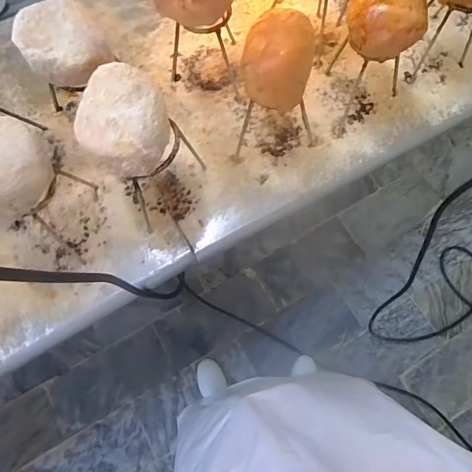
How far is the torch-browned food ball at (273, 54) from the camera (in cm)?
54.2
